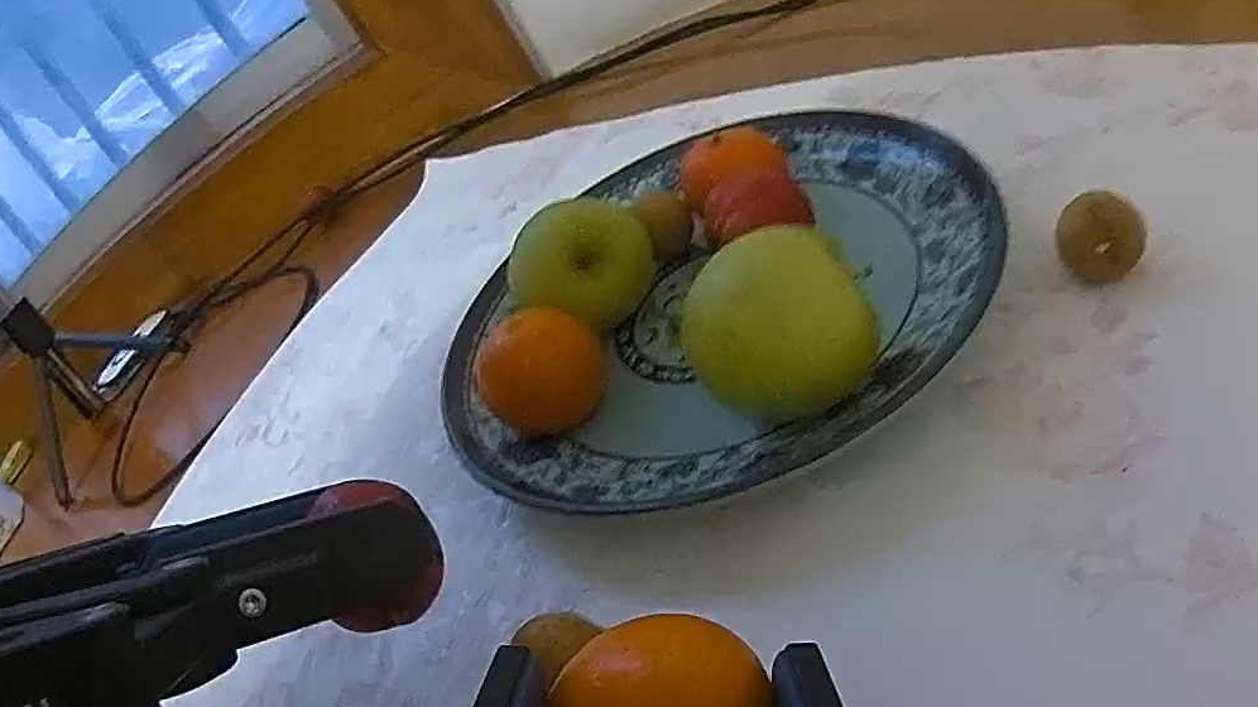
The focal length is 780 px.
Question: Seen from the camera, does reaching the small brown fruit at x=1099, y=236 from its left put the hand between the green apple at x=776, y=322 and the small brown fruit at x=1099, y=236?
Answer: yes

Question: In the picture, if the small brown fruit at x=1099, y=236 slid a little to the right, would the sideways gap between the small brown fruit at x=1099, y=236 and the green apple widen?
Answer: yes

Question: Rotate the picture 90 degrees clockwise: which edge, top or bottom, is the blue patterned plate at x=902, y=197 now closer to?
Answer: bottom

